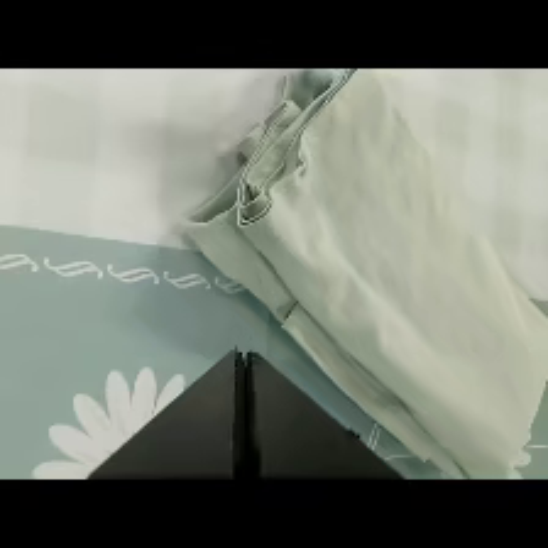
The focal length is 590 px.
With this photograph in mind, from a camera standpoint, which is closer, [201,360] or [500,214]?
[201,360]

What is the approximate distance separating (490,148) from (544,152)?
0.078 meters

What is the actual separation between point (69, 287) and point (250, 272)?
113 millimetres

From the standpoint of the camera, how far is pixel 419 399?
0.380 metres

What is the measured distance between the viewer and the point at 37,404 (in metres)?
0.309

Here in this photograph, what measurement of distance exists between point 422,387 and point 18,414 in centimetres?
24.0

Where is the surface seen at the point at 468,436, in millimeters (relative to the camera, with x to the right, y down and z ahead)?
(142, 102, 391)

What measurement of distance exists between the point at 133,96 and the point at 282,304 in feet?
0.513

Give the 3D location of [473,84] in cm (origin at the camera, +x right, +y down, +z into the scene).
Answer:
(18.5, -17.0, 50.0)

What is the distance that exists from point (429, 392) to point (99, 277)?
0.218m

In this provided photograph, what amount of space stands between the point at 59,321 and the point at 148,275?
0.057 metres

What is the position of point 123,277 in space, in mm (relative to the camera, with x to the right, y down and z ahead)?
(-75, -3, 337)

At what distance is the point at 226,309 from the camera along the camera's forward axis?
1.215 ft

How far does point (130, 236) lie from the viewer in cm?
34.0

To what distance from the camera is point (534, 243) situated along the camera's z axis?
0.535 m

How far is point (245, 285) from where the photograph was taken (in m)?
0.374

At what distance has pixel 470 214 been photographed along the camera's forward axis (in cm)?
49.1

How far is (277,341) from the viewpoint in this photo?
389 millimetres

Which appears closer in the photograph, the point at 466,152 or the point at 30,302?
the point at 30,302

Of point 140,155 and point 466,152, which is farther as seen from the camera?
point 466,152

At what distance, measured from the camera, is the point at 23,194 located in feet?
1.017
